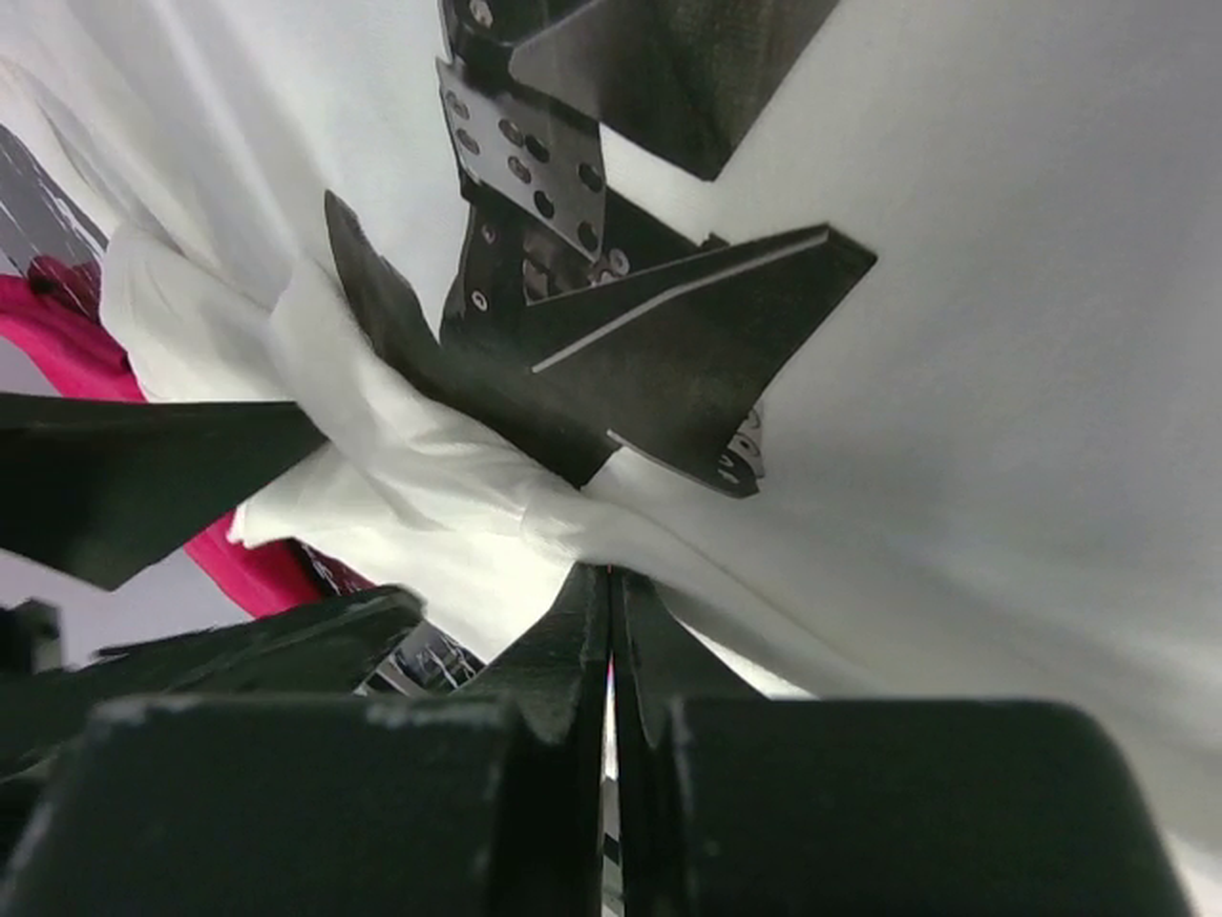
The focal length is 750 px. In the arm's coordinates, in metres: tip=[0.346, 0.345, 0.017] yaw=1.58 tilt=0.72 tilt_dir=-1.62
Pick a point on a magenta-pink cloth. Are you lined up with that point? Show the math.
Magenta-pink cloth: at (48, 310)
Where the gripper would land if it went straight down: (610, 563)
Gap right in the picture ≈ -0.426 m
Gap up in the picture ≈ -0.129 m, ignoring height (the point only appears above the landing spot because of the viewpoint)
Picture right, in the arm's axes = (cos(yaw), sin(yaw)) = (cos(1.58), sin(1.58)) = (-0.009, 1.000)
Picture up, in the arm's axes = (-sin(yaw), cos(yaw)) = (-1.000, -0.009)
Move = gap right × picture right + gap up × picture up = -0.426 × (-0.009, 1.000) + (-0.129) × (-1.000, -0.009) = (0.133, -0.425) m
New position = tip + move = (0.346, 0.345) + (0.133, -0.425) = (0.479, -0.080) m
Length of the move = √(0.133² + (-0.425)²) = 0.445 m
Lined up (within 0.02 m)? 0.445 ≥ 0.02, so no
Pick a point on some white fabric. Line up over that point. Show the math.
White fabric: at (986, 514)
Where the gripper would land if it went straight down: (610, 563)
Gap right in the picture ≈ 0.056 m
Gap up in the picture ≈ 0.057 m
Picture right, in the arm's axes = (cos(yaw), sin(yaw)) = (cos(1.58), sin(1.58)) = (-0.009, 1.000)
Picture up, in the arm's axes = (-sin(yaw), cos(yaw)) = (-1.000, -0.009)
Move = gap right × picture right + gap up × picture up = 0.056 × (-0.009, 1.000) + 0.057 × (-1.000, -0.009) = (-0.058, 0.055) m
New position = tip + move = (0.346, 0.345) + (-0.058, 0.055) = (0.288, 0.400) m
Length of the move = √((-0.058)² + 0.055²) = 0.080 m
Already lined up (within 0.02 m)? 0.080 ≥ 0.02, so no
